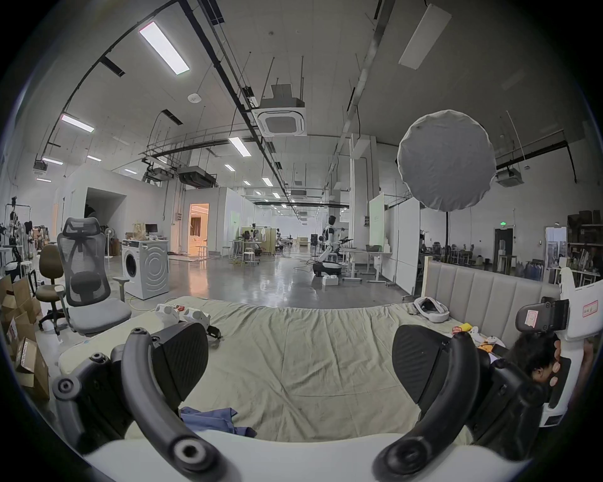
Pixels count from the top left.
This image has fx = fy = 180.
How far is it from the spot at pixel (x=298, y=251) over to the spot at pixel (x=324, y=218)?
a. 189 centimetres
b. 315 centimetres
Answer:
a
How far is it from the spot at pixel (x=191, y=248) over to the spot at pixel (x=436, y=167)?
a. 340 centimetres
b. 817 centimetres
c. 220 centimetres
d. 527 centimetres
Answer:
b
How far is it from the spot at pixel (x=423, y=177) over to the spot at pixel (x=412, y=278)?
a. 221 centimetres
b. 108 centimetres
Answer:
a
